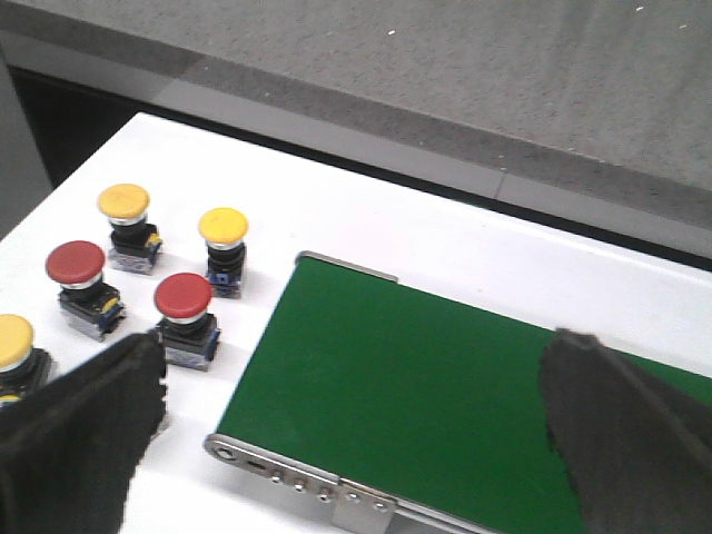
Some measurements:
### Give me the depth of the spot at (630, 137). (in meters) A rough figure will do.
0.54 meters

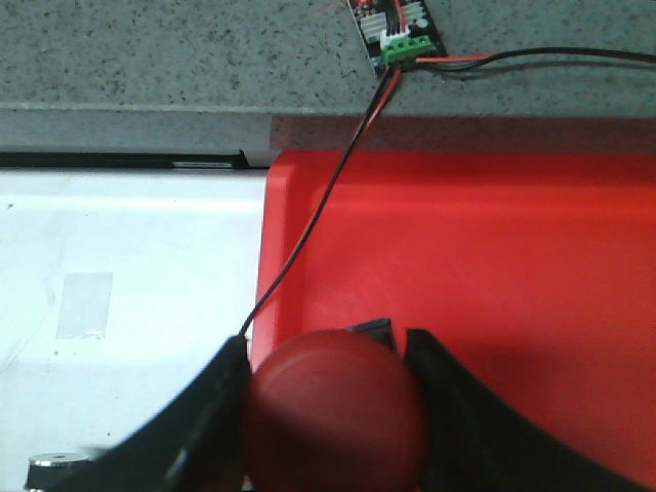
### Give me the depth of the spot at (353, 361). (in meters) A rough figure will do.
0.09 meters

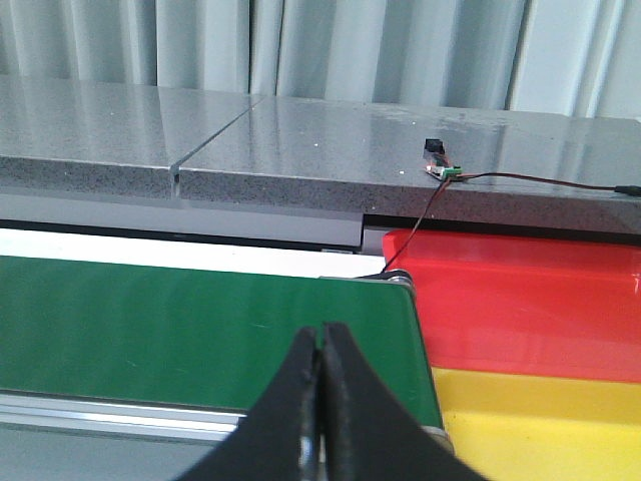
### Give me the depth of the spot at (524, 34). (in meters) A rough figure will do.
1.09 meters

